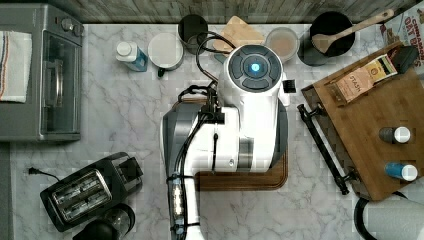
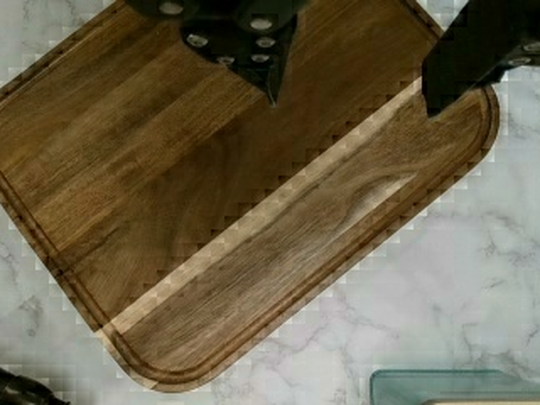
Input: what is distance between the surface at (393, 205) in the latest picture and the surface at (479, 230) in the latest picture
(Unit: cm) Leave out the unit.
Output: 7.8
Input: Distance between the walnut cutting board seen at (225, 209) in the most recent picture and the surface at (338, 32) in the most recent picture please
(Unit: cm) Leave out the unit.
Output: 18.8
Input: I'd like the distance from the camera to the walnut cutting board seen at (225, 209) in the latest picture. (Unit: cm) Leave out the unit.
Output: 44.3
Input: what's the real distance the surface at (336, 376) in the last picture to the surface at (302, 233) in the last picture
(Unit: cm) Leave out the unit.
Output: 12.2
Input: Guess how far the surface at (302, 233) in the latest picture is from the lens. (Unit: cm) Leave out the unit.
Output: 44.1
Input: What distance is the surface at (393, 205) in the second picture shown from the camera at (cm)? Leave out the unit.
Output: 44.7
